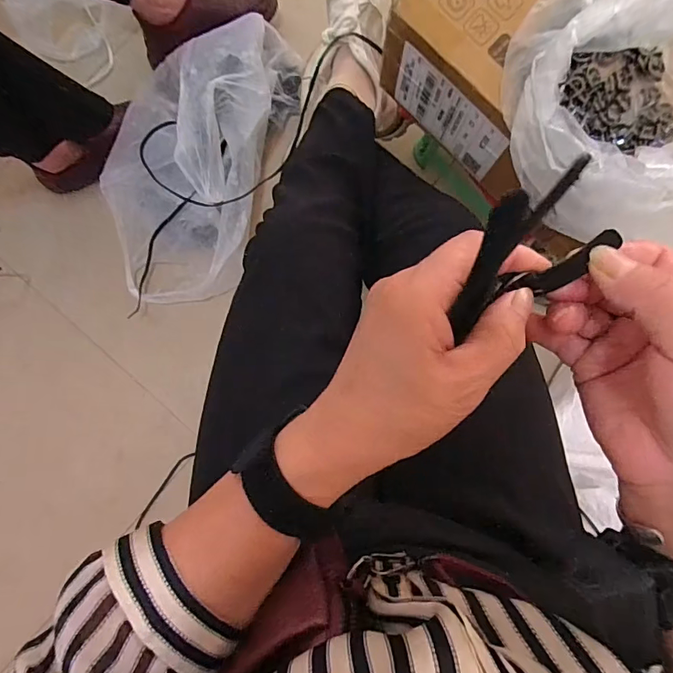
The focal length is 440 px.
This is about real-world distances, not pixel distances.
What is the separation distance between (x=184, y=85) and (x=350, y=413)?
2.050ft

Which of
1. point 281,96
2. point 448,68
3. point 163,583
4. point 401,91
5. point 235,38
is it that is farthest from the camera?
point 281,96

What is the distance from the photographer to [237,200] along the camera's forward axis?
68.5 cm

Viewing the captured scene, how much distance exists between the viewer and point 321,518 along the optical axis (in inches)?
9.59

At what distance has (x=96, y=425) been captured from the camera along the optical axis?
73.2 centimetres

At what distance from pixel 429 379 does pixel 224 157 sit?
0.615m

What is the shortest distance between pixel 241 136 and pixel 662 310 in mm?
636

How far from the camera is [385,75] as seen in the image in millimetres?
537

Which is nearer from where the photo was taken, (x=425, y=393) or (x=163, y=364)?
(x=425, y=393)

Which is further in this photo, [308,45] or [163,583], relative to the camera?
[308,45]

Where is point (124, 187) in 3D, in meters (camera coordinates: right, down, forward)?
(-0.326, -0.227, 0.683)

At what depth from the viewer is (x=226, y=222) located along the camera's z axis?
2.209 feet

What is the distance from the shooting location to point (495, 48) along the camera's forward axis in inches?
17.05

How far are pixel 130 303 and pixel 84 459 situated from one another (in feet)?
0.907

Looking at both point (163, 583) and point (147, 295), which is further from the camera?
point (147, 295)

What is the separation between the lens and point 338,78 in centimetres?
62.3

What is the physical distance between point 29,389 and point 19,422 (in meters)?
0.057

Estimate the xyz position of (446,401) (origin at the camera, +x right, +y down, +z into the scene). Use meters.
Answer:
(0.047, 0.028, 0.184)

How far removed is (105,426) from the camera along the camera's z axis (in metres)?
0.728

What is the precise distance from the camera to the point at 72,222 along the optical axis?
74.9 centimetres

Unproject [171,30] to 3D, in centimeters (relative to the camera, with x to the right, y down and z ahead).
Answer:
(-25.4, -46.9, 69.1)

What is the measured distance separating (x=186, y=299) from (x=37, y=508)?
0.442 meters

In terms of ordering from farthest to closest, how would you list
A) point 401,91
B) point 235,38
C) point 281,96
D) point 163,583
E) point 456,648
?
1. point 281,96
2. point 235,38
3. point 401,91
4. point 163,583
5. point 456,648
